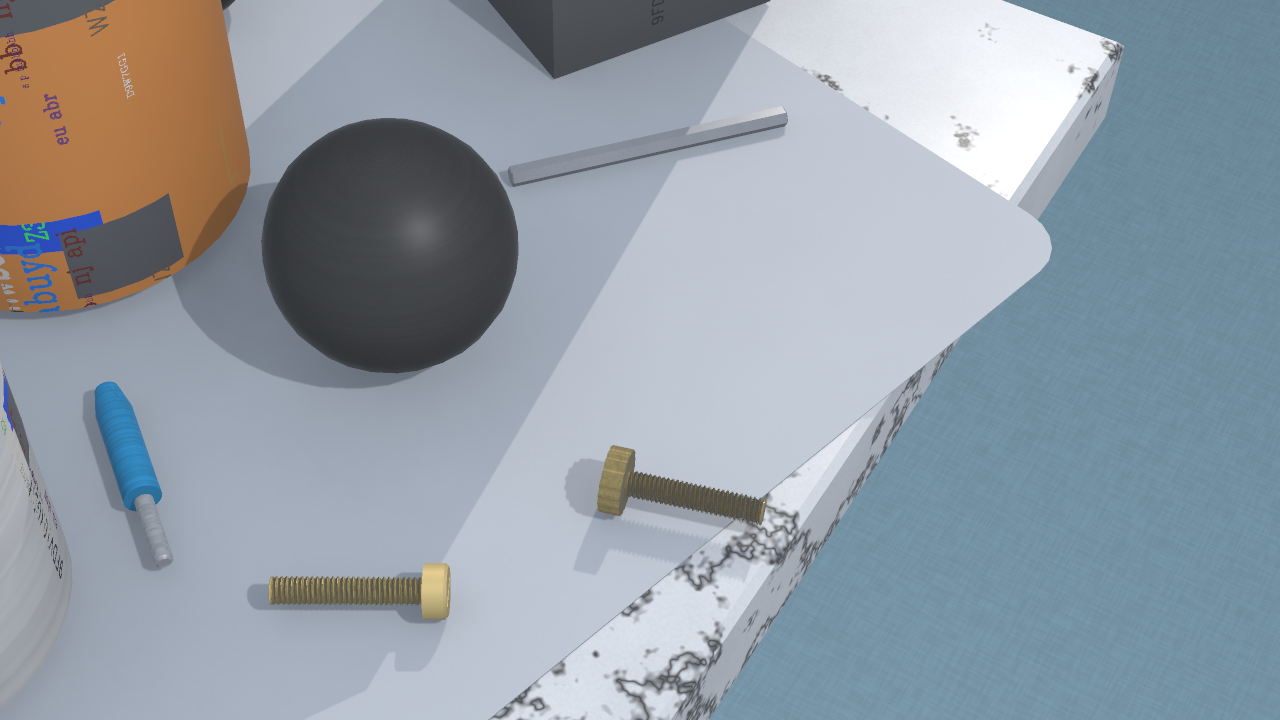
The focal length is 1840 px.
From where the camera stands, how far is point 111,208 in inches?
15.89

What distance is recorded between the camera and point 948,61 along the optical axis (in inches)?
19.44

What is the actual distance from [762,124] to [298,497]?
0.157 metres

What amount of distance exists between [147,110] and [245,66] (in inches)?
3.78

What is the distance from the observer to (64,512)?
15.35 inches

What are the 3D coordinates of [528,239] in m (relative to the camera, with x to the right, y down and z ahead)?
(-0.027, -0.029, 0.446)

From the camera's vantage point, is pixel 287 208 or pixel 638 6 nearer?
pixel 287 208

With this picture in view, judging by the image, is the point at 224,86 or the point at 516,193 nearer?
the point at 224,86

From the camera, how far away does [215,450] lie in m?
0.402

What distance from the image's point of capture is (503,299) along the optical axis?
40.1 cm

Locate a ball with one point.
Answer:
(390, 245)

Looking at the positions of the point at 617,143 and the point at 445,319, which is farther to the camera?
the point at 617,143

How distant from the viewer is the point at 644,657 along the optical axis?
1.212ft

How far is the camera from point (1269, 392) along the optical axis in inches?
62.17

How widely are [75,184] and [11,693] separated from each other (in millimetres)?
110

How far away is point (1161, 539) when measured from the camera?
1.475m

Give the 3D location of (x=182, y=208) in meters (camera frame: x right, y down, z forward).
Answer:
(-0.104, -0.034, 0.418)

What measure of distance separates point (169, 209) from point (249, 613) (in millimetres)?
99
